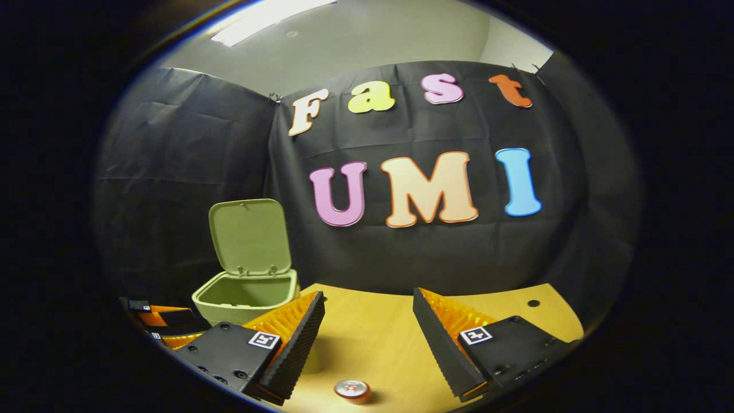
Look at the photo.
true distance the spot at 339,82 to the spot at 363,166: 28.2 inches
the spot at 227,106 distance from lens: 27.7 inches
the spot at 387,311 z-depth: 22.7 inches
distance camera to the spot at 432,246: 25.9 inches
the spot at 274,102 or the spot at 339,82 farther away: the spot at 274,102
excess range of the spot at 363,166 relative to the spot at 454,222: 5.7 inches
